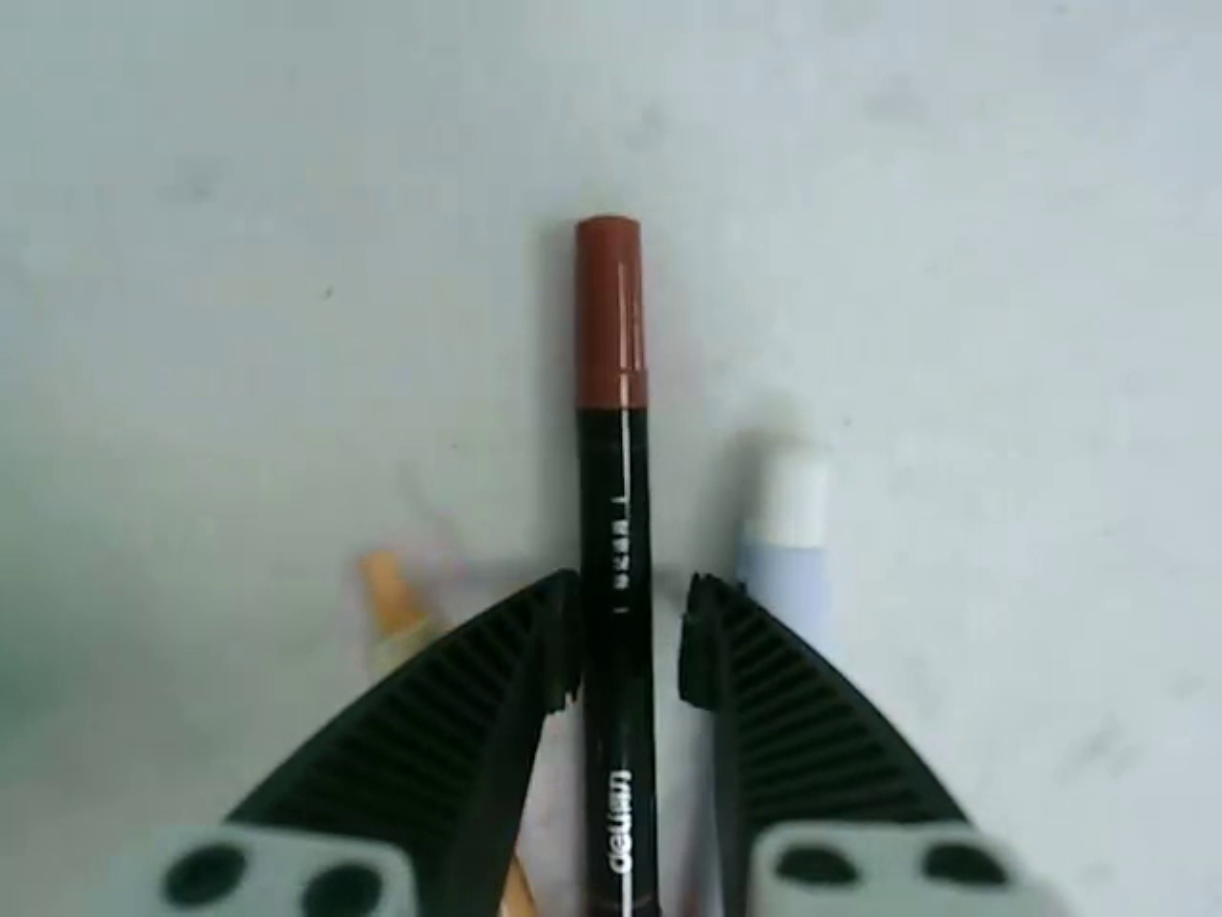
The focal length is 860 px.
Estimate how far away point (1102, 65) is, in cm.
14.3
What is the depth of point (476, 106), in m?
0.136
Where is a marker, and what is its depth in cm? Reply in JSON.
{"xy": [611, 478], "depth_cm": 14.0}
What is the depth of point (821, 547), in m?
0.149
